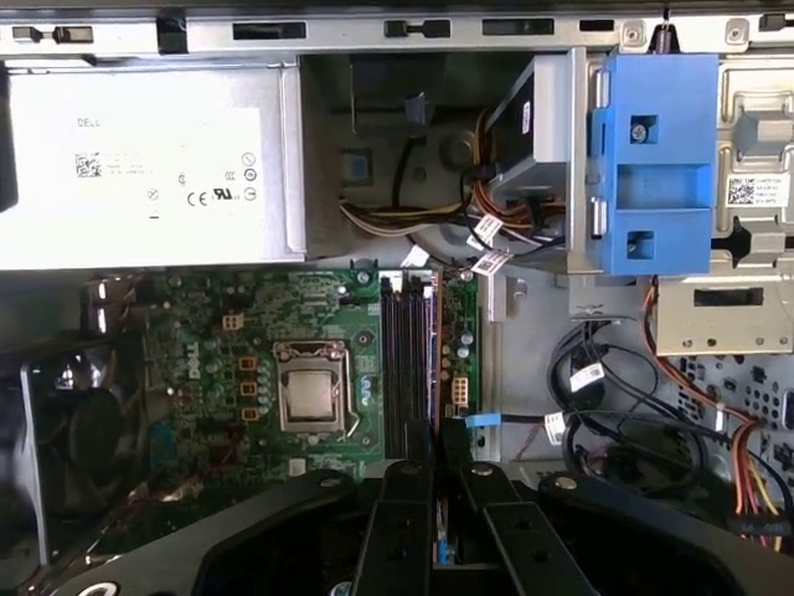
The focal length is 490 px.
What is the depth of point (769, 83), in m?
0.189
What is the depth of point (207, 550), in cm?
8.4
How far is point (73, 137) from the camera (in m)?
0.193
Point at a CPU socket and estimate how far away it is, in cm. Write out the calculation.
Position in the image: (313, 369)
Edges: (310, 340), (319, 432)
Size in pixels = sqrt((319 - 310)**2 + (432 - 340)**2) = 92 px
Real size ~ 6.7 cm
Depth = focal length * real size / size in pixels = 490 * 6.7 / 92 = 35.7 cm
